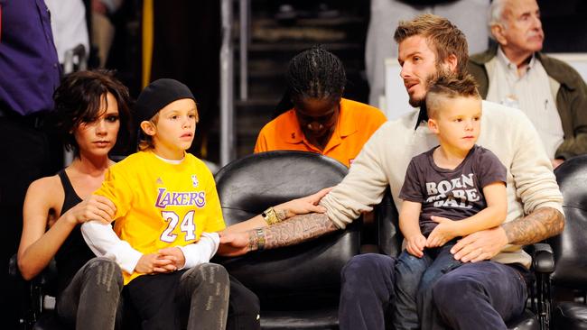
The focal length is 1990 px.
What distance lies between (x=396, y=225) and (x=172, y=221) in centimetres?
96

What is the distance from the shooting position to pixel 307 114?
828 cm

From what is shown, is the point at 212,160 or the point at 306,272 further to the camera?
the point at 212,160

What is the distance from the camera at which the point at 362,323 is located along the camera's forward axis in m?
6.24

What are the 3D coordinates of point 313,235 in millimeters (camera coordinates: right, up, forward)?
(74, -259, 7258)

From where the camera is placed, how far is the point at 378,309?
20.7 feet

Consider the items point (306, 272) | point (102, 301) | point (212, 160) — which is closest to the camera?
point (102, 301)

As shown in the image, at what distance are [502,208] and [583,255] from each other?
2.99ft

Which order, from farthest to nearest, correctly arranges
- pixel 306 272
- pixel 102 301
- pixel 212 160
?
pixel 212 160 > pixel 306 272 > pixel 102 301

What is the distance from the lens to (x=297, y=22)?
1462cm

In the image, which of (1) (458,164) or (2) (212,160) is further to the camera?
(2) (212,160)

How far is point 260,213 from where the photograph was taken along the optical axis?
7.64 m

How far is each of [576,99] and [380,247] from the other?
321 centimetres

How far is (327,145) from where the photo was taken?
8555mm

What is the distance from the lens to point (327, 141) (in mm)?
8594

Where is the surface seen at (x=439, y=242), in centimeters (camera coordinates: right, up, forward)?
(49, -26, 666)

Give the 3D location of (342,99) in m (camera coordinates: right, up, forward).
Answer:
(0.22, 0.29, 8.91)

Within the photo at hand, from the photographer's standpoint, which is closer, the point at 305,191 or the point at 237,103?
the point at 305,191

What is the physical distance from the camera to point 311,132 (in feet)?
28.0

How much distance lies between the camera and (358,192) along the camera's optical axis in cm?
730

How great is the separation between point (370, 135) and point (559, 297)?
41.9 inches

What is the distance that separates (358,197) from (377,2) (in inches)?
179

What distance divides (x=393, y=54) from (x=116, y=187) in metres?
5.02
